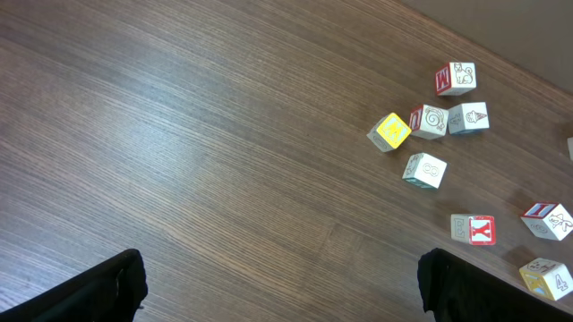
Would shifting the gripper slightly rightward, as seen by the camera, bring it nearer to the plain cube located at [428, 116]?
yes
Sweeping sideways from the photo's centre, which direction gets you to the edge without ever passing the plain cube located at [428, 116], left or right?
left
